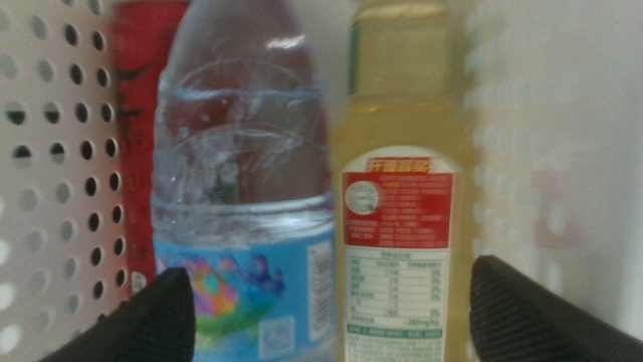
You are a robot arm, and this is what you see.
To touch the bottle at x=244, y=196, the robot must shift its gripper 3cm to the left, 0cm up and 6cm forward.
